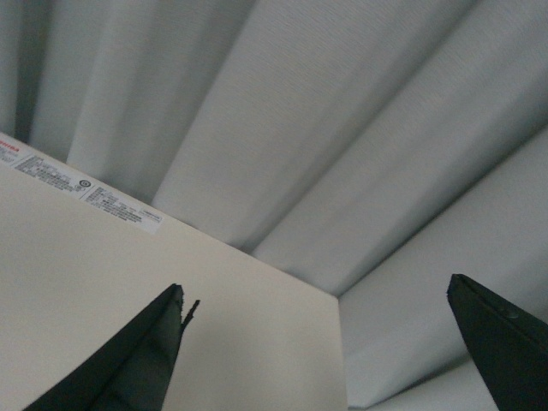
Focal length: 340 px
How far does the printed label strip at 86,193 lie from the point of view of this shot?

0.269 m

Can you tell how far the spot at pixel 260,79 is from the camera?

0.216 m

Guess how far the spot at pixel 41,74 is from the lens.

0.270 m

